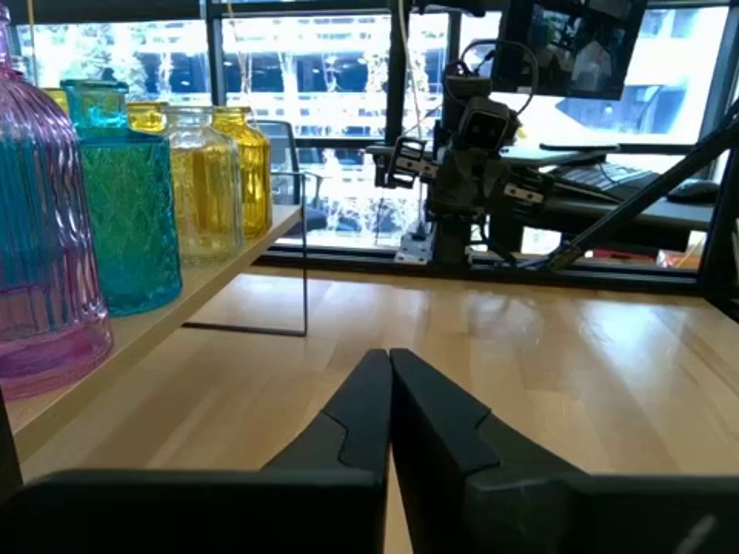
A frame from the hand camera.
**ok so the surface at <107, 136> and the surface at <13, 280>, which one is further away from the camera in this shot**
the surface at <107, 136>

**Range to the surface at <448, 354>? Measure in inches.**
20.7 in

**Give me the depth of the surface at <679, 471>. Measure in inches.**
14.5 in

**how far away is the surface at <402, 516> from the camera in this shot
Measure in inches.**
12.5 in

